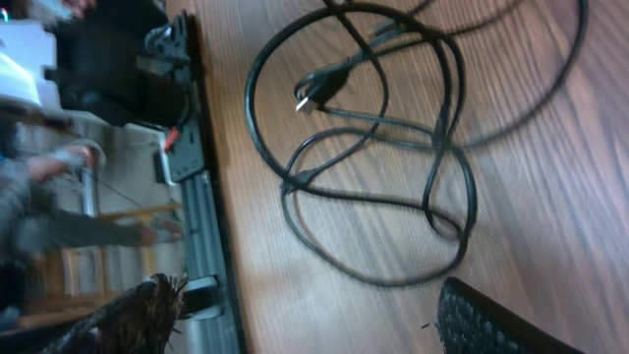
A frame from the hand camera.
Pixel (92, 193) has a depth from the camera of 228.4 cm.
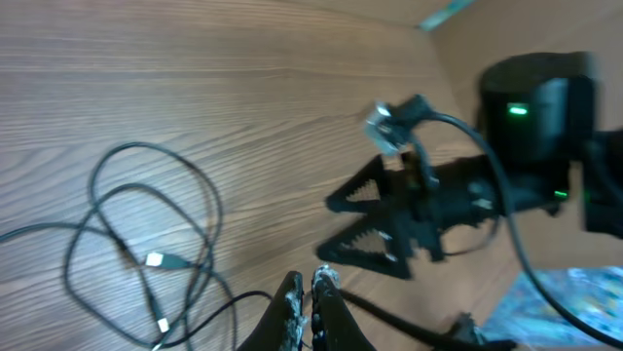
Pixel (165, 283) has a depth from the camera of 36.5 cm.
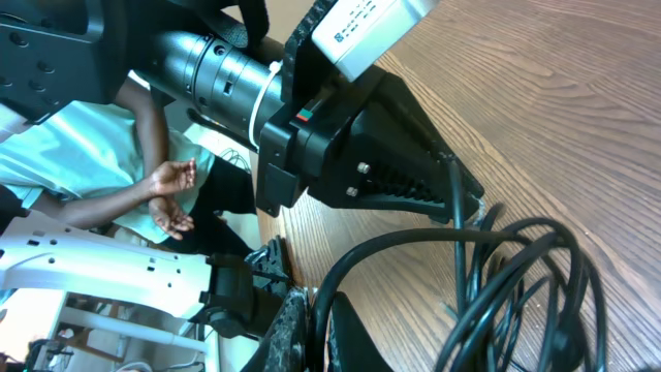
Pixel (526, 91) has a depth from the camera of 46.1 cm.
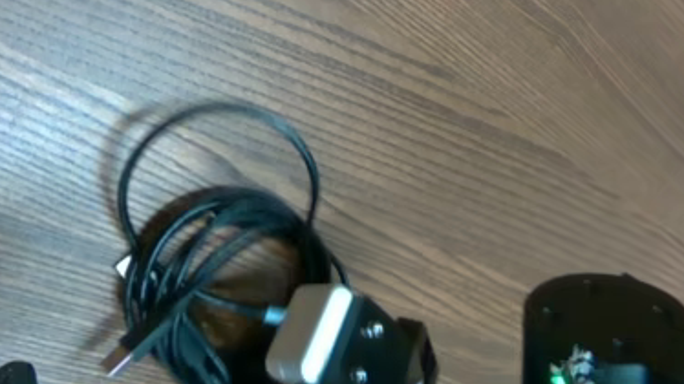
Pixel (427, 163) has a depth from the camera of 43.1 cm.
